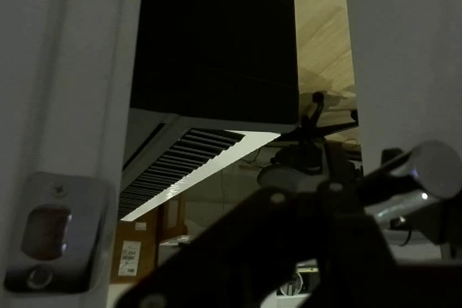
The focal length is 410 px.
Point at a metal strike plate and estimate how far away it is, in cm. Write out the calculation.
Position in the image: (58, 234)
Edge pixels: (44, 292), (70, 175)
Apparent size = √((70 - 44)² + (292 - 175)²) = 120 px
True size ≈ 5.6 cm
Depth = focal length · true size / apparent size = 410 · 5.6 / 120 = 19.1 cm
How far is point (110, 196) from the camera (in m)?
0.22
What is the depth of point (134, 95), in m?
0.53
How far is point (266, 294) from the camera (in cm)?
11.5
